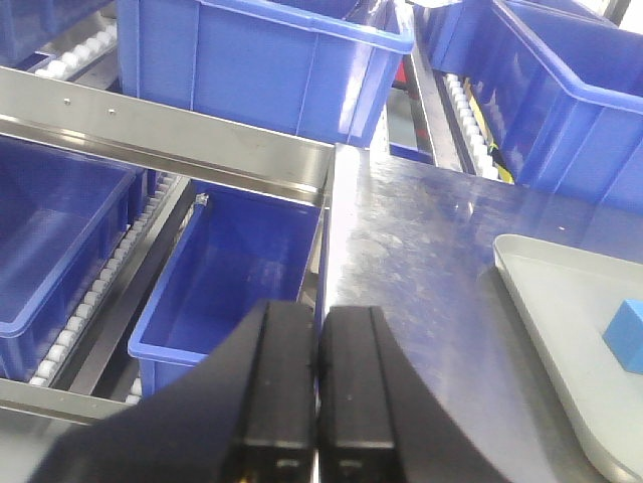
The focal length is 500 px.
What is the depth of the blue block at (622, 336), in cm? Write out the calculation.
Actual size ≈ 4.3 cm
Endpoints: (622, 302), (622, 367)
Size in pixels = 367 - 302 = 65 px
Distance = focal length * actual size / size in pixels = 500 * 4.3 / 65 = 33.1 cm
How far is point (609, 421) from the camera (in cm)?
28.7
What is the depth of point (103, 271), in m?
1.05
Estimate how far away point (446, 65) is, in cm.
99.7
